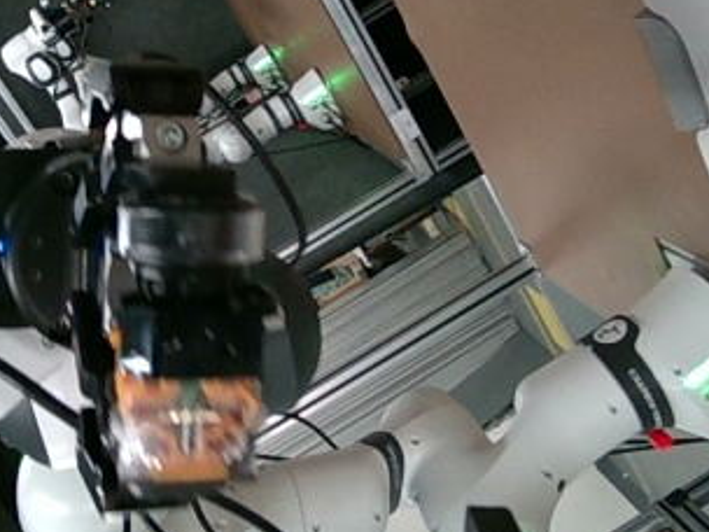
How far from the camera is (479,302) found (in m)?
1.695

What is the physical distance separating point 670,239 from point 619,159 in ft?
0.342

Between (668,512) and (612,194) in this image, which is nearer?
(612,194)

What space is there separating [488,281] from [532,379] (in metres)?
0.723

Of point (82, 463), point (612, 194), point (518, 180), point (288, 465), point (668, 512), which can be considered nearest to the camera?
point (82, 463)

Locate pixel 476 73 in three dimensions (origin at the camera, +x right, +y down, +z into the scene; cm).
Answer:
(17.8, -28.4, 133.2)

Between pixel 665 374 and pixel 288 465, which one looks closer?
pixel 288 465

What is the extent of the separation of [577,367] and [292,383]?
1.983 ft

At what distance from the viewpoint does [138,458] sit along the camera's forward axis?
0.932 ft

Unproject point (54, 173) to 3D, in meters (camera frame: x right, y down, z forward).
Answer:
(-0.106, -0.033, 0.310)

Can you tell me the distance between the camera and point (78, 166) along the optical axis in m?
0.308

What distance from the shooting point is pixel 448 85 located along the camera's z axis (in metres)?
1.516

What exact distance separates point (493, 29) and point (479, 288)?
650mm

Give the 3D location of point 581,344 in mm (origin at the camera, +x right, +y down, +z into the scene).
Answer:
(244, 83, 1016)

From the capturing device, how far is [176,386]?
27.5cm

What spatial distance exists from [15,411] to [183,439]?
0.432 ft

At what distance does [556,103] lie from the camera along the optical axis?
111.6 cm

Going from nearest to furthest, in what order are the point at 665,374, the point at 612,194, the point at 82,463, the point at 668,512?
1. the point at 82,463
2. the point at 665,374
3. the point at 612,194
4. the point at 668,512

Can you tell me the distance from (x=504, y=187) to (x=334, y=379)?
0.483 metres

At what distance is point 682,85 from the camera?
0.457 metres

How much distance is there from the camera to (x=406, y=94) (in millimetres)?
2255

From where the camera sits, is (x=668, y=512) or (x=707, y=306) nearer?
(x=707, y=306)

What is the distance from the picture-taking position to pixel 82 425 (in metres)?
0.330
